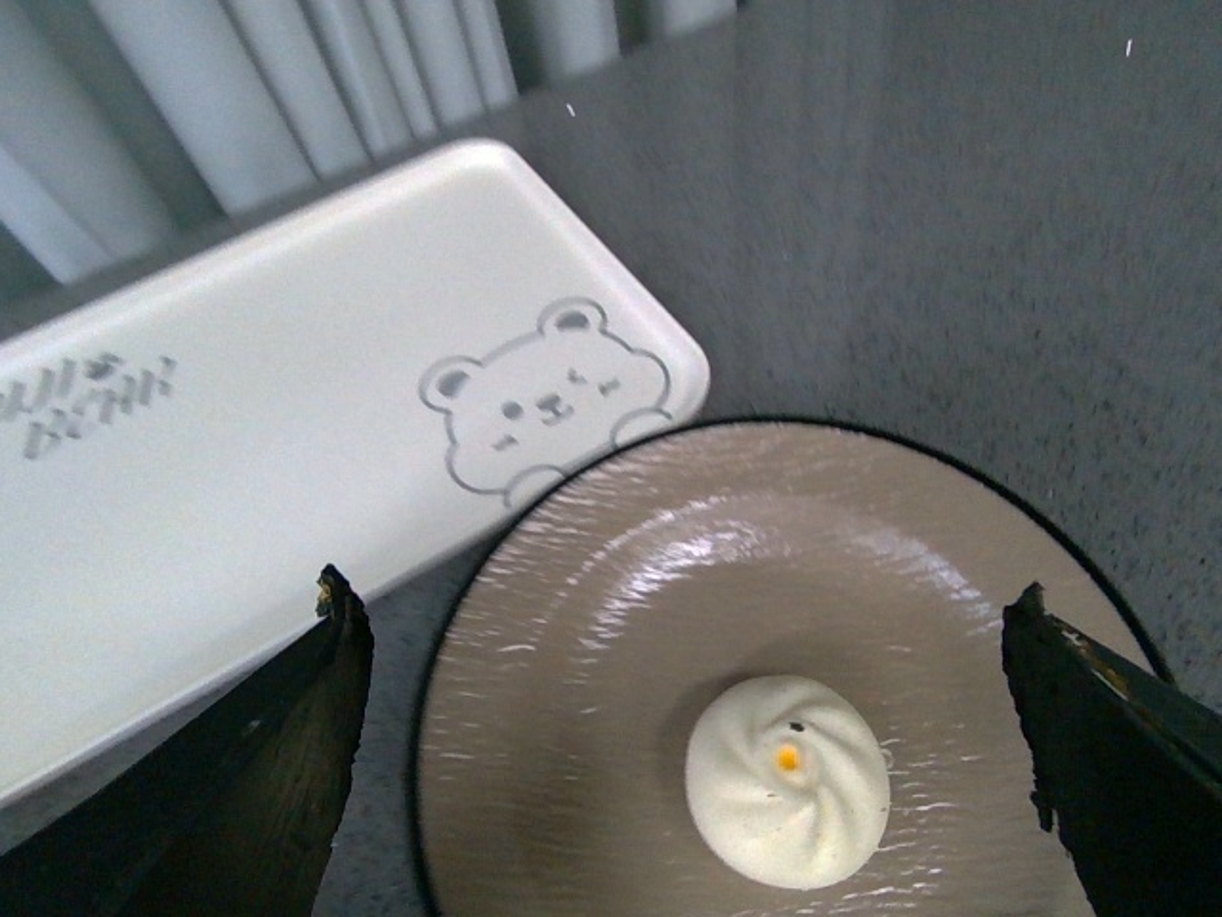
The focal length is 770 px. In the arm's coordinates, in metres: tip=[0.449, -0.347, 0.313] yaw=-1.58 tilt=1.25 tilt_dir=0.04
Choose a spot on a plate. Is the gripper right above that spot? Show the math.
Plate: at (632, 633)
Where the gripper would land: (705, 898)
Gap right in the image ≈ -0.019 m
Gap up in the image ≈ 0.079 m
Image right, in the arm's axes = (cos(yaw), sin(yaw)) = (cos(-1.58), sin(-1.58)) = (-0.009, -1.000)
Image up, in the arm's axes = (-sin(yaw), cos(yaw)) = (1.000, -0.009)
Move = gap right * image right + gap up * image up = -0.019 * (-0.009, -1.000) + 0.079 * (1.000, -0.009) = (0.079, 0.018) m
New position = tip + move = (0.449, -0.347) + (0.079, 0.018) = (0.528, -0.329) m
Length of the move = sqrt(0.079^2 + 0.018^2) = 0.081 m
Lined up (within 0.02 m)? 0.081 >= 0.02, so no
